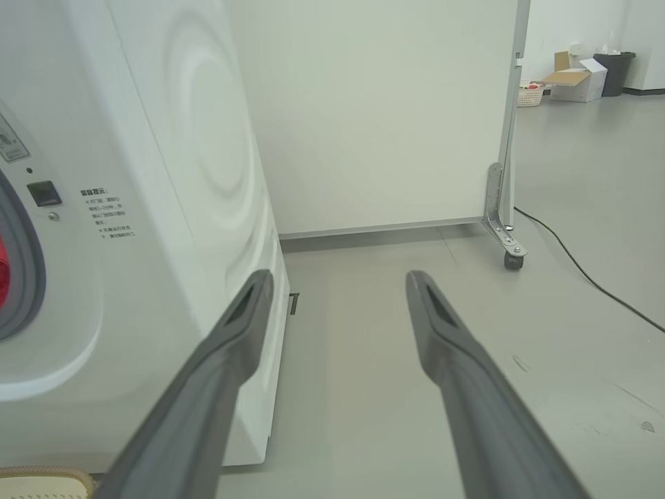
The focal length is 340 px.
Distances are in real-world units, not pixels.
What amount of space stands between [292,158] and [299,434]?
27.33 inches

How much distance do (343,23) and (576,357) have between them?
2.842ft

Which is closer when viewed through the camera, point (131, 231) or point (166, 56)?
point (131, 231)

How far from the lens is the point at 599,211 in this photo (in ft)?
3.78

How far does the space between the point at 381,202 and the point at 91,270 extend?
0.81 meters

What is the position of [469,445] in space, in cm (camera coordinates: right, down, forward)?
(2.5, 3.6, 6.1)

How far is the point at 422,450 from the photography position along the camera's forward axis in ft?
1.73

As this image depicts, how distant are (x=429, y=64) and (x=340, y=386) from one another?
770 mm

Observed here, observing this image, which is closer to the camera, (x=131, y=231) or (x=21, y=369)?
(x=131, y=231)

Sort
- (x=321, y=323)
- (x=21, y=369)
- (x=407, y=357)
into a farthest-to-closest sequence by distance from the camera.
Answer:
1. (x=321, y=323)
2. (x=407, y=357)
3. (x=21, y=369)

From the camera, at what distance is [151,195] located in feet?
0.95

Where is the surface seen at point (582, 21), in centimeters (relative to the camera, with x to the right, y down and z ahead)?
(238.5, -218.1, 337.0)

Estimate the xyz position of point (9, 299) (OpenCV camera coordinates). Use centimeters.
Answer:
(-34.9, 5.3, 34.5)

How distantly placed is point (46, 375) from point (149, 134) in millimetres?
342

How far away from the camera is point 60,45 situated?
0.751ft

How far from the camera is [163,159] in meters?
0.32

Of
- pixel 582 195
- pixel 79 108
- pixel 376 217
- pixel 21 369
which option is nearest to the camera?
pixel 79 108

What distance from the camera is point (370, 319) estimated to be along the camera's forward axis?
2.690 feet

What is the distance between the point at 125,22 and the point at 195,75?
142mm

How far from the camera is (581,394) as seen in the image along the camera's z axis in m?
0.58

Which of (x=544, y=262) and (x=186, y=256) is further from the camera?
(x=544, y=262)

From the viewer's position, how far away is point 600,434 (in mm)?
515

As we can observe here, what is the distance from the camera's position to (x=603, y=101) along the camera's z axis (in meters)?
2.94
